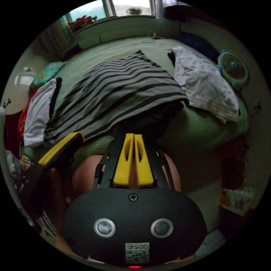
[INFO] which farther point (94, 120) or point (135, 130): point (94, 120)
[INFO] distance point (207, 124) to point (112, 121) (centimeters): 30.6
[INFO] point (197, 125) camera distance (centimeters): 20.7
